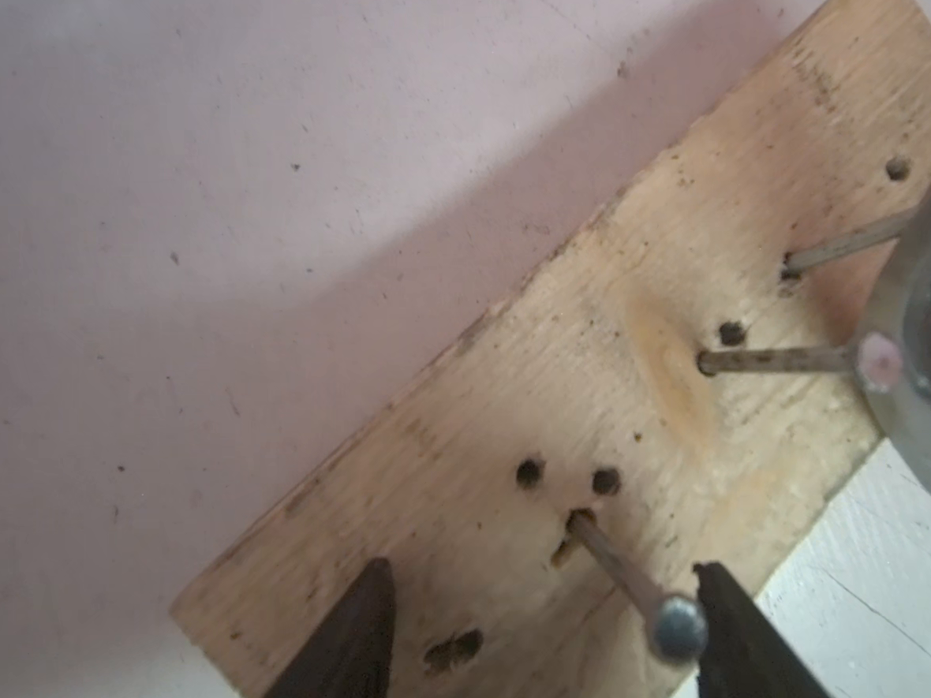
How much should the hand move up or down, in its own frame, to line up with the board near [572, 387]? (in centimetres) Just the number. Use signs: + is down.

-2.5

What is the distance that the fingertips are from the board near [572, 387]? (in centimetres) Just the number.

3.5

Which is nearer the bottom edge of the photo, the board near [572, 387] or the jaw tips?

the jaw tips

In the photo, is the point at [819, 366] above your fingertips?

yes

